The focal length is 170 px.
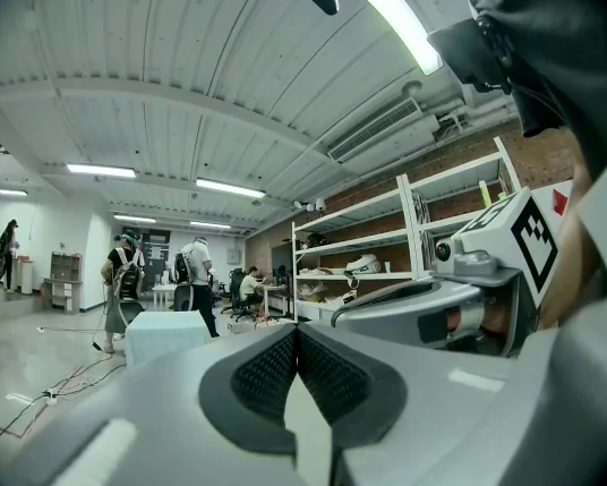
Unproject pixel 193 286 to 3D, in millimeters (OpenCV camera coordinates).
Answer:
(-1452, 577, 1981)

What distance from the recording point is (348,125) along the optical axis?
6.477 feet

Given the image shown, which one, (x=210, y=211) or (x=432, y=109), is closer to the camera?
(x=432, y=109)

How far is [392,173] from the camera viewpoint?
238.1 centimetres

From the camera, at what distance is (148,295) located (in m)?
4.414

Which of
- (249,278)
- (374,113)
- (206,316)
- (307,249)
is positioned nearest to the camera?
(374,113)

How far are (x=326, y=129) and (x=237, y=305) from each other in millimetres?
3974

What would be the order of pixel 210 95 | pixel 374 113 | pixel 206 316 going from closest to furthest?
pixel 210 95 < pixel 374 113 < pixel 206 316

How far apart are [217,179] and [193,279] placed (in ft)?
6.945

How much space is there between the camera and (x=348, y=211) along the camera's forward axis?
7.483 feet

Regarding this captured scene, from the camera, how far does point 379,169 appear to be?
243.1 cm

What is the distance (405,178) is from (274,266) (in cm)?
331.3

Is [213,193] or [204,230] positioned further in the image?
[204,230]

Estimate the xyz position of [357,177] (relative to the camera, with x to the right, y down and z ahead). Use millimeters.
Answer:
(934, -1130, 2788)

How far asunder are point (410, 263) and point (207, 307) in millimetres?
2821

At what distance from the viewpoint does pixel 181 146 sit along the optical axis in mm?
2058

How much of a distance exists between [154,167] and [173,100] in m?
1.898

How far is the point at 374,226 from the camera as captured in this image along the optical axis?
8.476 feet

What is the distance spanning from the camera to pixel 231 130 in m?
1.955

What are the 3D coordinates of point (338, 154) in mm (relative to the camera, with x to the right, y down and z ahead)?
(493, -1237, 2225)

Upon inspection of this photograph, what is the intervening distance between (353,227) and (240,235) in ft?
14.072

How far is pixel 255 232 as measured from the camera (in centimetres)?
568.7
